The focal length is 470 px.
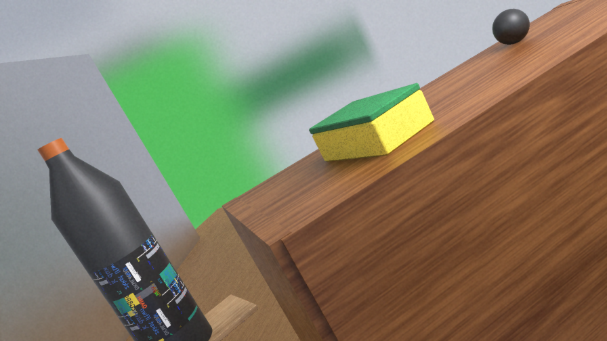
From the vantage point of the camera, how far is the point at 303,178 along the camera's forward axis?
445 millimetres

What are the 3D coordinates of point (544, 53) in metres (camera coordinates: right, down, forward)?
(0.226, -0.110, 0.439)

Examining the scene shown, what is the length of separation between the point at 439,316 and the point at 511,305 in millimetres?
69

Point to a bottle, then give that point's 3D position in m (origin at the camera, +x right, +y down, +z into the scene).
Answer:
(120, 251), at (-0.216, 0.095, 0.551)

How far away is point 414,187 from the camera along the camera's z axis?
34.8cm

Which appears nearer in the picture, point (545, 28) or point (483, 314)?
point (483, 314)

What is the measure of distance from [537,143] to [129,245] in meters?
0.449

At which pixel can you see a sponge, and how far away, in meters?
[373,124], 0.372 meters

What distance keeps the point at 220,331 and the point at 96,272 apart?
0.175 metres

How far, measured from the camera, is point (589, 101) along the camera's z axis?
0.398 meters

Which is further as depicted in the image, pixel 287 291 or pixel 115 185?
pixel 115 185

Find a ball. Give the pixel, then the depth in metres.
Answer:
(511, 26), 0.524 metres

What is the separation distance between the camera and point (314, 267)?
0.326 metres

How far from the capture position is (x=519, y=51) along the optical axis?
0.496 m

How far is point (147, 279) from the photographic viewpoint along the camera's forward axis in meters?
0.565

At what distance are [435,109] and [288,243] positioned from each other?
21.1 centimetres

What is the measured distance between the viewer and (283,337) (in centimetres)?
276.9

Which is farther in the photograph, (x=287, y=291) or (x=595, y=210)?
(x=595, y=210)

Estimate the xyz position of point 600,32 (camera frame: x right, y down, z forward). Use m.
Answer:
(0.261, -0.122, 0.411)

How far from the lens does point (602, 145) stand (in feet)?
1.334
